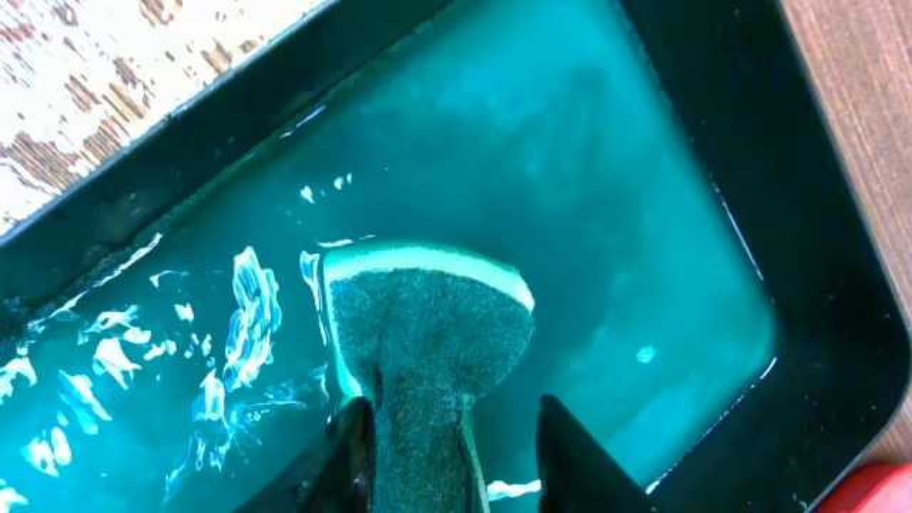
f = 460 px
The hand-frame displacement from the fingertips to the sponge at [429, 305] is 0 inches left, 1 inch up and 1 inch forward.
